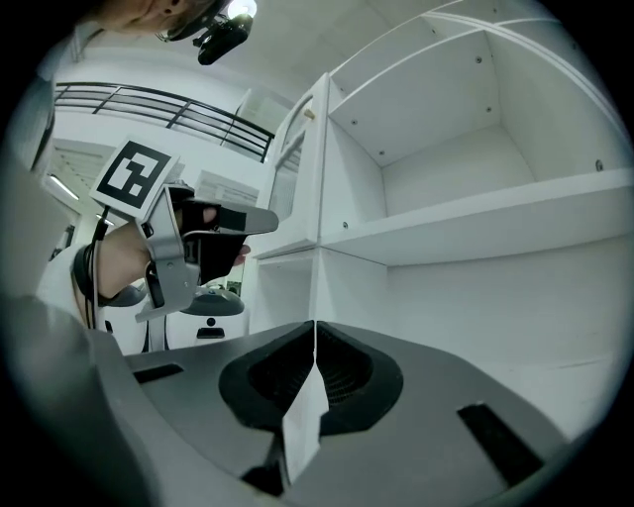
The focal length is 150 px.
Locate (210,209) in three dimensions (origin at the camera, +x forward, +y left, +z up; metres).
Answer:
(0.115, 0.095, 0.036)

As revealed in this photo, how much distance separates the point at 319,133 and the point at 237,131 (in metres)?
2.702

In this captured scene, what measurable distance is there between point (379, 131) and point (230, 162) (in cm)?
199.5

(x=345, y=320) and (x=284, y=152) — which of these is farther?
(x=284, y=152)

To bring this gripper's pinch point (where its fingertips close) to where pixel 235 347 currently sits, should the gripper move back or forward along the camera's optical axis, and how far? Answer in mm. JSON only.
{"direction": "back", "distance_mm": 41}

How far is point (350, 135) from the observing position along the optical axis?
322mm

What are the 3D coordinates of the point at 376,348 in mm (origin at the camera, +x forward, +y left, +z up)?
(68, -31, -52)

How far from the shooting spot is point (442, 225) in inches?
4.23

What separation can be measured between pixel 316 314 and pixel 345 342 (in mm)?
126

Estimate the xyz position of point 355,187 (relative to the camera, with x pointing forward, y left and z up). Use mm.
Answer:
(294, -79, 131)

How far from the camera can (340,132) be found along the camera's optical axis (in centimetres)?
29.6

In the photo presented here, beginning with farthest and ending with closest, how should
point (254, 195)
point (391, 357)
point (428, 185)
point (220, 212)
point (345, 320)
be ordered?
1. point (254, 195)
2. point (428, 185)
3. point (345, 320)
4. point (220, 212)
5. point (391, 357)

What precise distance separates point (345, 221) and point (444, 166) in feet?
1.007

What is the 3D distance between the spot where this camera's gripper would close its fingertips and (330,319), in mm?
117

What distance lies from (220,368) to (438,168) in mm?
489

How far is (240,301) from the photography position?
0.958 metres

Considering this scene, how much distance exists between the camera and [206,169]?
4.628ft

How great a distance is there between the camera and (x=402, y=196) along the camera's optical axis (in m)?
0.358

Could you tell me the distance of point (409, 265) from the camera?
1.020 ft

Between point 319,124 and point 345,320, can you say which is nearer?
point 345,320

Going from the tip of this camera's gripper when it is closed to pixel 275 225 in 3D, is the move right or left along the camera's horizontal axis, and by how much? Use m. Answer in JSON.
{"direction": "left", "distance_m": 0.042}

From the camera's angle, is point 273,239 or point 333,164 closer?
point 333,164

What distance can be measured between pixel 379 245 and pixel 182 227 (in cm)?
21.3

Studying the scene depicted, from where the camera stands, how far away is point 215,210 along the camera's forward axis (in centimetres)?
11.8

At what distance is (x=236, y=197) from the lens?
88.02 inches

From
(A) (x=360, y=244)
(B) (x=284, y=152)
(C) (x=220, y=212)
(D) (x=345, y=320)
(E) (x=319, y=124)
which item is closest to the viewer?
(C) (x=220, y=212)

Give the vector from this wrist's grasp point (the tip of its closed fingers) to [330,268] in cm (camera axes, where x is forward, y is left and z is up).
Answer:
(11.4, -2.6, 2.5)
